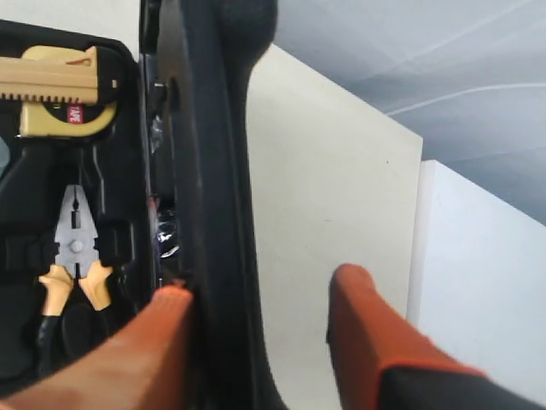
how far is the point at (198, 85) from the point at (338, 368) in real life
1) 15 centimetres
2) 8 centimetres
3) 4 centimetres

2

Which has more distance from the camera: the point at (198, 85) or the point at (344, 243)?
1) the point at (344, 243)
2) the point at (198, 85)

1

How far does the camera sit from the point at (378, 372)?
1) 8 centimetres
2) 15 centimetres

1

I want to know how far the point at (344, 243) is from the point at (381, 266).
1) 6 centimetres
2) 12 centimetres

1

